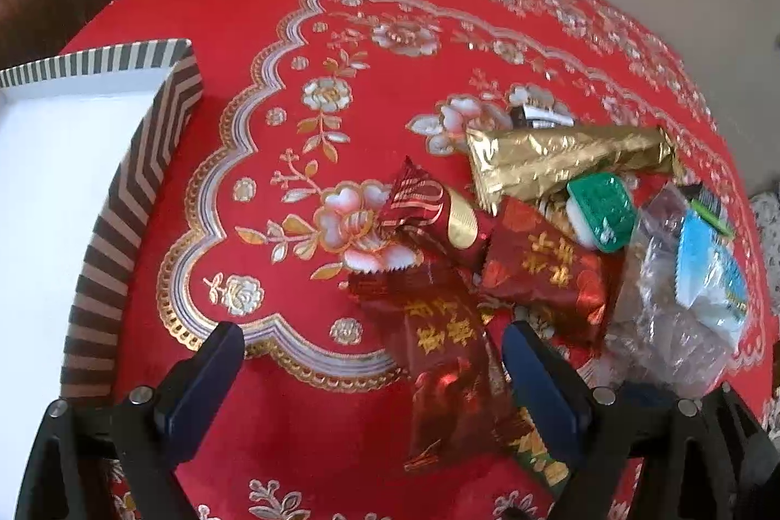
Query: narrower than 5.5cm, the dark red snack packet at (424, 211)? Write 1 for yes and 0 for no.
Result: 1
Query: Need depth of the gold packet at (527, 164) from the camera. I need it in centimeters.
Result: roughly 15.5cm
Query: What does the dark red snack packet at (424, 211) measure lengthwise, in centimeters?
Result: roughly 4.6cm
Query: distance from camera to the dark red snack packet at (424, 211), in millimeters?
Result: roughly 138mm
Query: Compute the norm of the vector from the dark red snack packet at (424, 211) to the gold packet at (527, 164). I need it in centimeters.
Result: roughly 6.5cm
